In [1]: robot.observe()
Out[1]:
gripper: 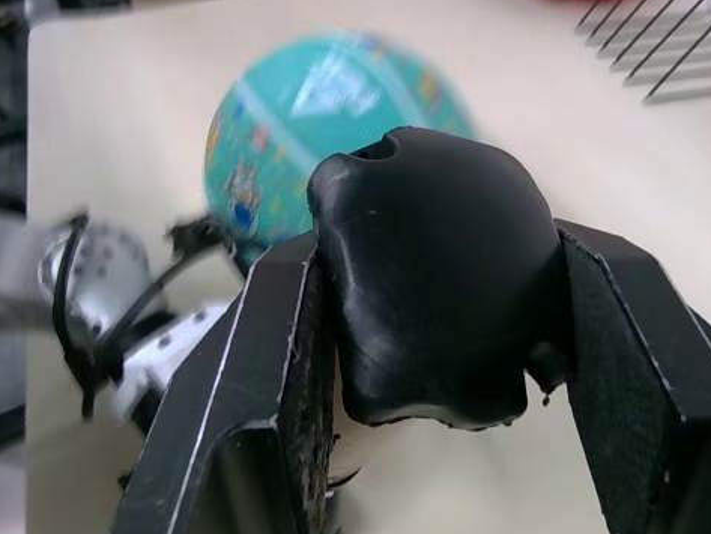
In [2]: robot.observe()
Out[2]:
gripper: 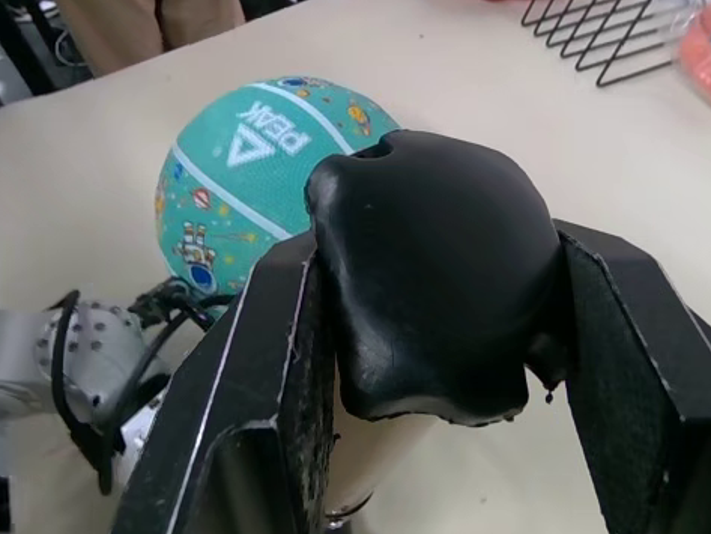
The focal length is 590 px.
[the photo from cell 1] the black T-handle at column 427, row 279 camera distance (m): 0.077
